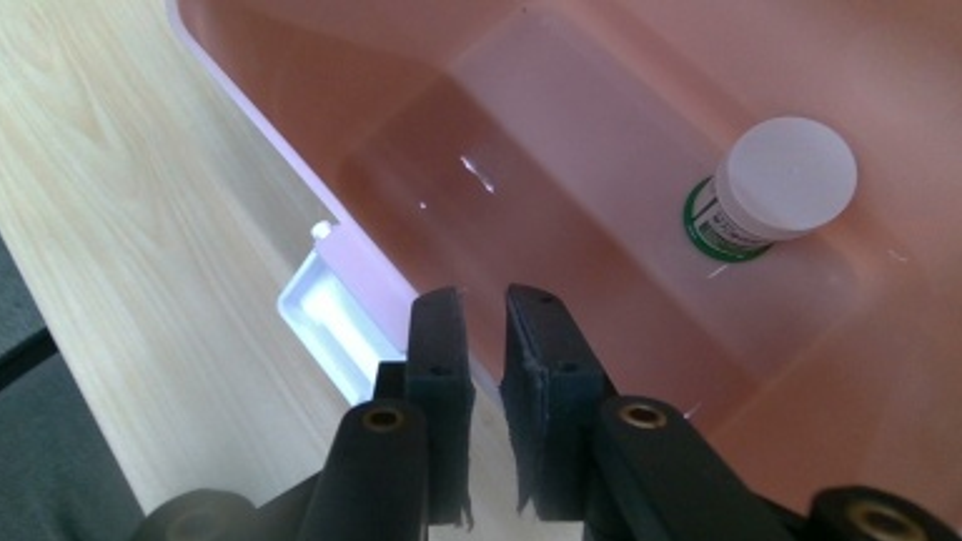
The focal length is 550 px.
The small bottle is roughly 3.7 centimetres across.
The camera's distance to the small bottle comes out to 18.2 centimetres.
